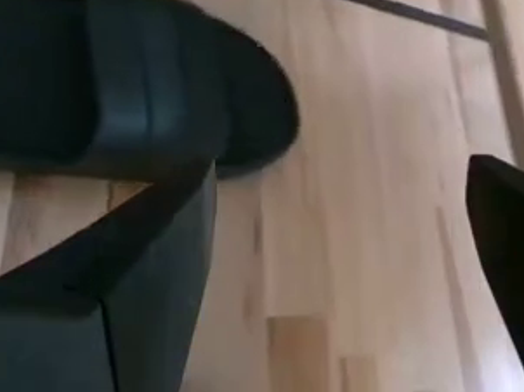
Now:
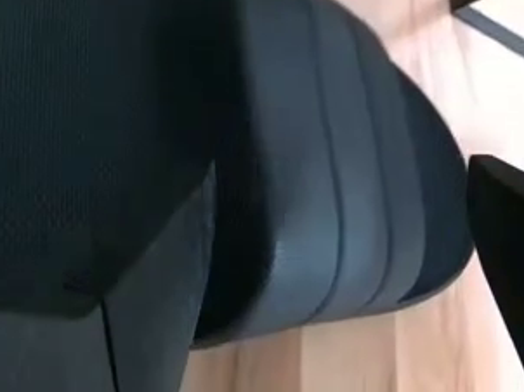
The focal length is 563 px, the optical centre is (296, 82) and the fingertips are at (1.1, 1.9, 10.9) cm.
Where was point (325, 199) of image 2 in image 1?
[138, 118]
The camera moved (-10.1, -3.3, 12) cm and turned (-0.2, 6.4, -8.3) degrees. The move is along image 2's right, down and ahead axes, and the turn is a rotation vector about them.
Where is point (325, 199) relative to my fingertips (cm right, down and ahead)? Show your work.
In image 1: (138, 118)
Lens distortion: small
Corrected for the turn = (138, 118) rotated by (0.2, -6.4, 8.3) degrees = (64, 89)
Parallax in x = 64 - 325 = -261 px
Pixels from centre = 64 - 296 = -232 px
Depth = (focal length * move right - pixels from centre * move ahead) / parallax = (563 * (-10.1) - (-232) * 12) / (-261) = (-5686.3 - (-2784)) / (-261) = -2902.3 / (-261) = 11.1 cm
Right of the camera = (x - centre x) * depth / focal length = (325 - 296) * 11.1 / 563 = 0.6 cm
Down from the camera = (y - centre y) * depth / focal length = (199 - 82) * 11.1 / 563 = 2.3 cm
From the fingertips = (right, down, depth) - fingertips = (0.6, 2.3, 11.1) - (1.1, 1.9, 10.9) = (-0.5, 0.4, 0.2) cm
Between the fingers? yes
